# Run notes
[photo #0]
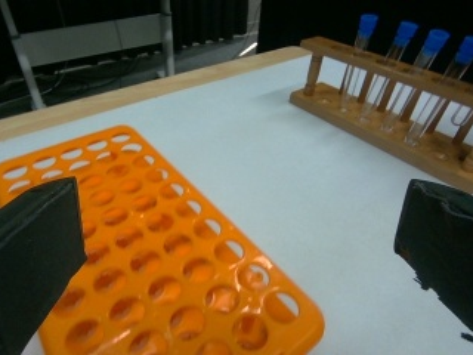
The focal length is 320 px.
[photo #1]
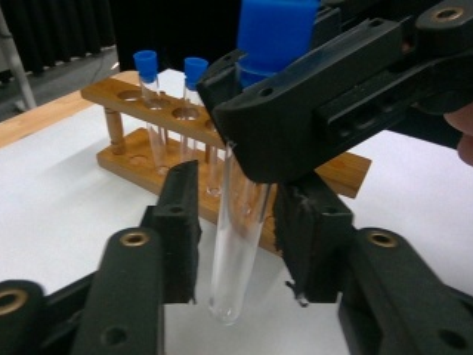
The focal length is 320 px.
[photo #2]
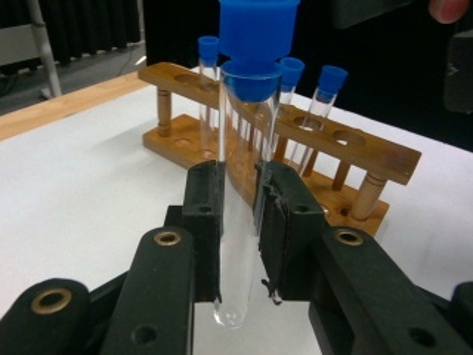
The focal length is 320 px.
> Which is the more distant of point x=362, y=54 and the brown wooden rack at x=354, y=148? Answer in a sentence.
Point x=362, y=54 sits farther back.
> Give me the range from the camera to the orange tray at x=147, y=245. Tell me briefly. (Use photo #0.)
19.5 cm or so.
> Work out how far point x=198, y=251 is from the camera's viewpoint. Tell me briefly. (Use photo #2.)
7.9 cm from the camera.
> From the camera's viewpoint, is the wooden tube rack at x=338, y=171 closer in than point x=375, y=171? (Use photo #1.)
Yes.
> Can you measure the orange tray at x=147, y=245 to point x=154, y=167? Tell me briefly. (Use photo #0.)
Around 7.9 cm, point to point.
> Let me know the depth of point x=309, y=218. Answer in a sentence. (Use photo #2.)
It's roughly 7.6 cm from the lens.
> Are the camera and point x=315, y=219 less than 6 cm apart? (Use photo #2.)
No.
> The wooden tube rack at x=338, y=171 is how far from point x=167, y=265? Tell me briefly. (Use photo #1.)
Close to 15.0 cm.
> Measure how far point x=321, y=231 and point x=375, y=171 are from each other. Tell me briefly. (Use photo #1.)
Around 30.8 cm.
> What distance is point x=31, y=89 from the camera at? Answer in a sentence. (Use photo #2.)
It's roughly 172.8 cm from the lens.
